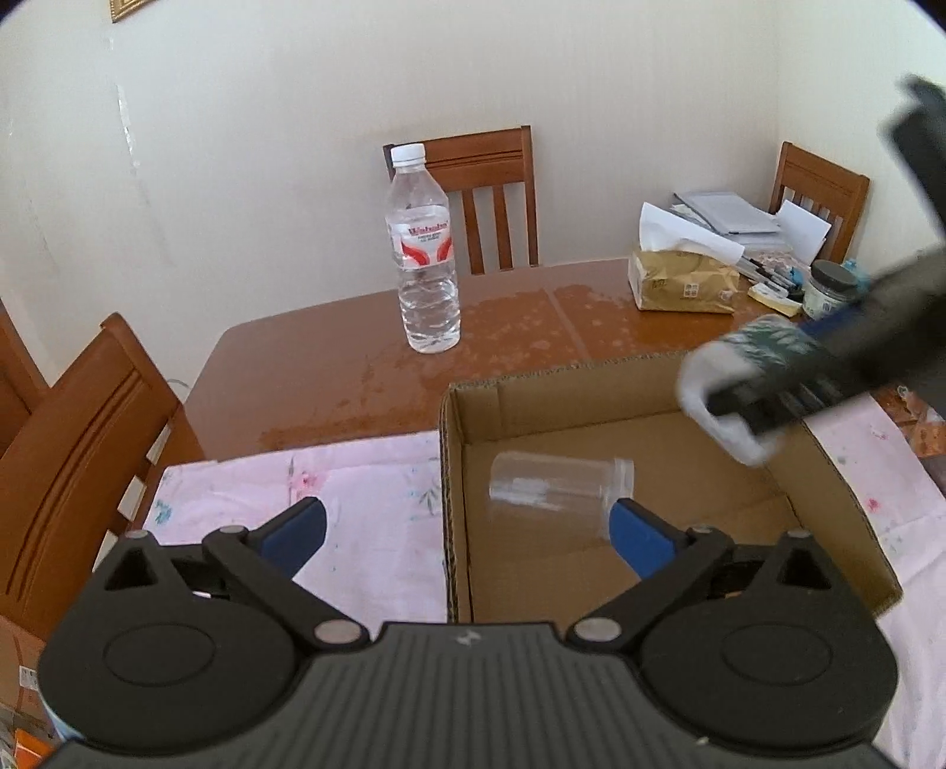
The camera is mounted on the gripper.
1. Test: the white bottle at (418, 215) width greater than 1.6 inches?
yes
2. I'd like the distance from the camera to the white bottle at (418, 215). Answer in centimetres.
roughly 38.3 centimetres
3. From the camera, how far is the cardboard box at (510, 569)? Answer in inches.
roughly 10.4 inches
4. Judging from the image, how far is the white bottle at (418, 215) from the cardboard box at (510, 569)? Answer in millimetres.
roughly 311 millimetres
